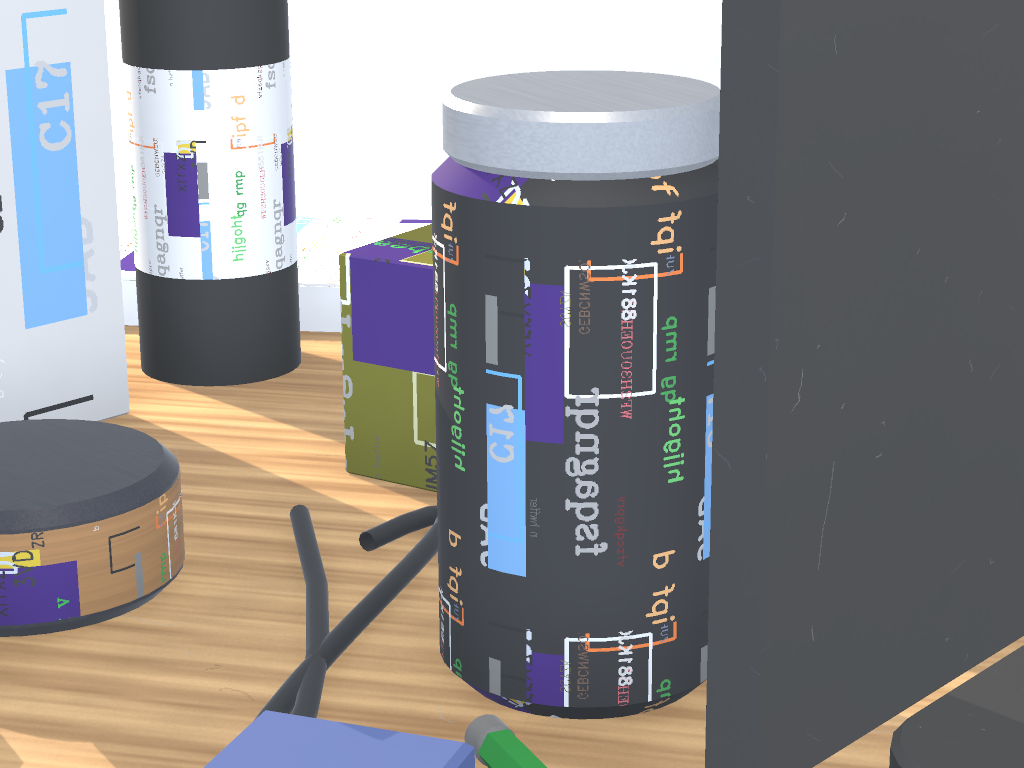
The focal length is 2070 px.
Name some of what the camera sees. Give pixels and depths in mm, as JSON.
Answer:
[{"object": "jar", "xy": [575, 387], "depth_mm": 462}]

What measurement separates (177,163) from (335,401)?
101 mm

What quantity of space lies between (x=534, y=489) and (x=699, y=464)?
39 millimetres

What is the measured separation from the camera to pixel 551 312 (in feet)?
1.50

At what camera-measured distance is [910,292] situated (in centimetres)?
26.2

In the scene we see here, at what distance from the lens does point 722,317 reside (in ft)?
0.80

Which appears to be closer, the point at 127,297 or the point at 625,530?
the point at 625,530

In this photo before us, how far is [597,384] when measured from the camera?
46.2cm

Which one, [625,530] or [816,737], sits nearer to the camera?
[816,737]

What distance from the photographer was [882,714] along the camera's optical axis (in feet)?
0.91

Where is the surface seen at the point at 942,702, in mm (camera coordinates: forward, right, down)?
(477, 99, 73)

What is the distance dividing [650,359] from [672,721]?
0.296ft

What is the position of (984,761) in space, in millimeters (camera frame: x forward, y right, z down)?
(449, 102, 82)

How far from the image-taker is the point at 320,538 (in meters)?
0.61

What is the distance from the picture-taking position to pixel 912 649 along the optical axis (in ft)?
0.92

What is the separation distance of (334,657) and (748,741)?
0.901ft

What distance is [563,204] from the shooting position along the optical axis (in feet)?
1.48

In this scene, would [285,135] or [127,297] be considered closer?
[285,135]
